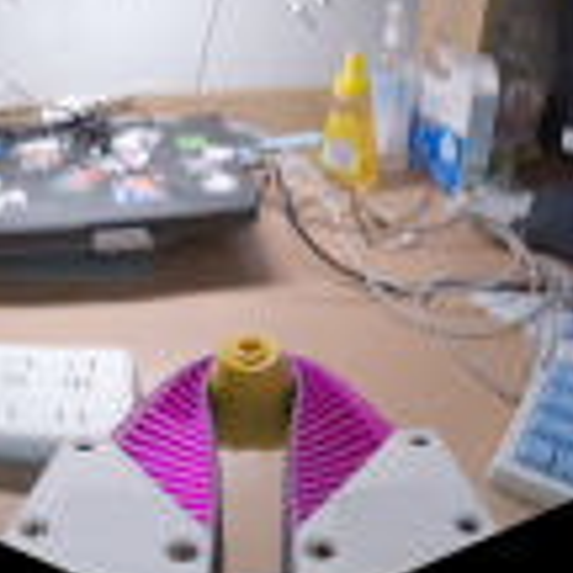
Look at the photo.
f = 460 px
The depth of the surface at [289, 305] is 35.5 cm.
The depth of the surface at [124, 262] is 38.3 cm.
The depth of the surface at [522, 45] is 47.2 cm.
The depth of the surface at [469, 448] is 25.0 cm.
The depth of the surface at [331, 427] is 11.9 cm.
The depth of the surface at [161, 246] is 41.0 cm.
